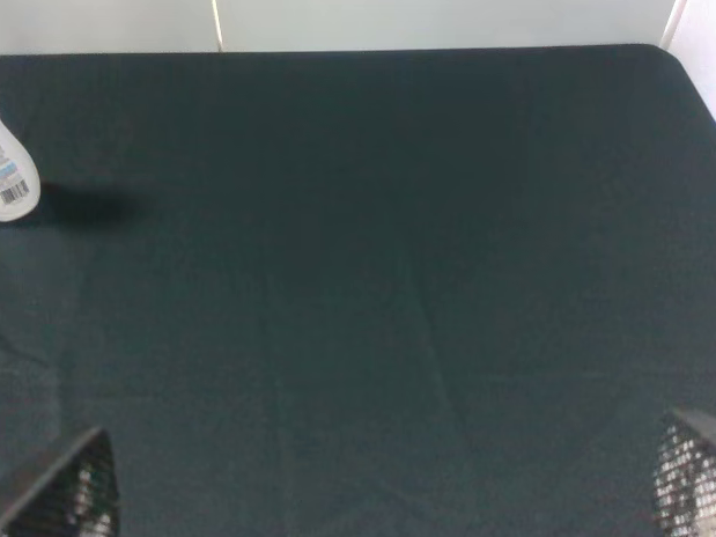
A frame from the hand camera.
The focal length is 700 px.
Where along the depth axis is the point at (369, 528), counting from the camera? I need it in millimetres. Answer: 353 mm
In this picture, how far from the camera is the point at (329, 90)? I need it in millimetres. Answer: 596 mm
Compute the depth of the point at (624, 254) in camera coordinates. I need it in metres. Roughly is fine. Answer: 0.48 m
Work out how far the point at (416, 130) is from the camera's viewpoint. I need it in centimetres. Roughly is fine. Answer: 57 cm
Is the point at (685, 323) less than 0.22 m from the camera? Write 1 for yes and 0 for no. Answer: 0
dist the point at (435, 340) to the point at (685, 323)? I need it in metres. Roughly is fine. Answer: 0.16 m
